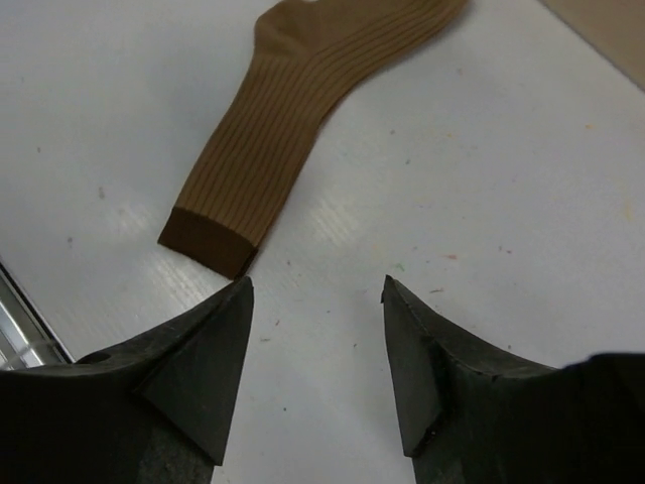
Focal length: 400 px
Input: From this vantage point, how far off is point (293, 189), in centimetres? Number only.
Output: 29.5
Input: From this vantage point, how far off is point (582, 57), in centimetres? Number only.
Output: 31.4
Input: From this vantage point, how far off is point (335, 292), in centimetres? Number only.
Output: 28.1
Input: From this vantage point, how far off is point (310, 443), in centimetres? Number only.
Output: 26.2
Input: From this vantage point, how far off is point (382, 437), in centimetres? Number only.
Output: 26.3
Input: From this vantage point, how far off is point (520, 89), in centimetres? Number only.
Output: 30.9
